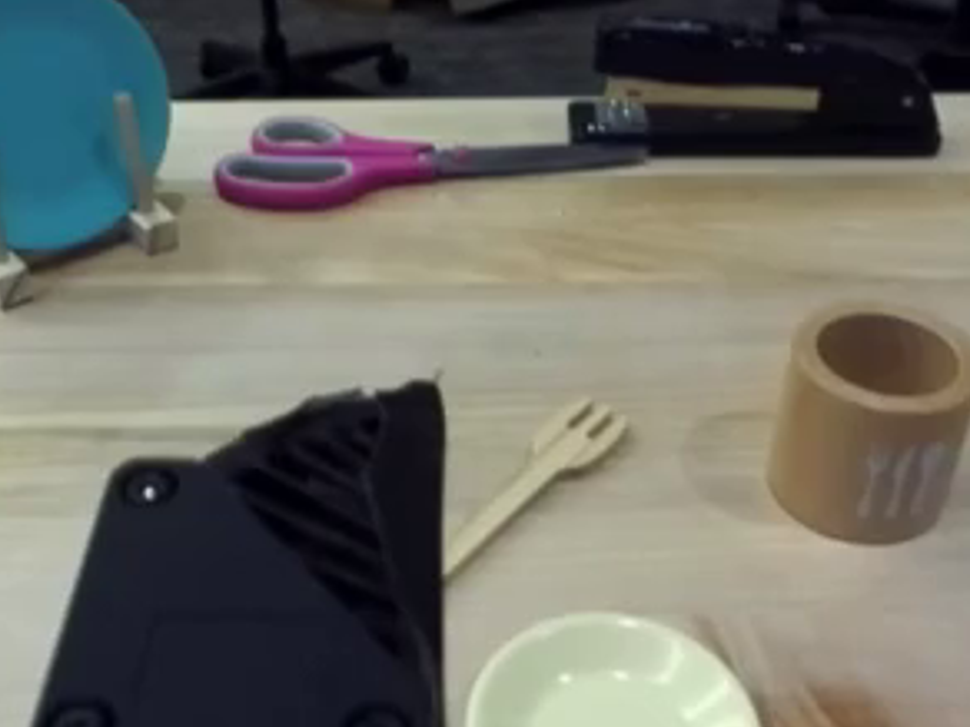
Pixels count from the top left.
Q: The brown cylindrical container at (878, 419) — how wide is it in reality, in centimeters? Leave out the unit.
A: 5.5
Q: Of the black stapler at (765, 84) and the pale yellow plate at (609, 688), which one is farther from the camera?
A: black stapler
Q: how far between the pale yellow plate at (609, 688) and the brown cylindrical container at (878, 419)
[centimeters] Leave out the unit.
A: 11.5
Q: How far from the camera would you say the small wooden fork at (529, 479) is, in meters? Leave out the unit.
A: 0.415
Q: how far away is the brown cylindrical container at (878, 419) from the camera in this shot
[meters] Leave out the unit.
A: 0.366
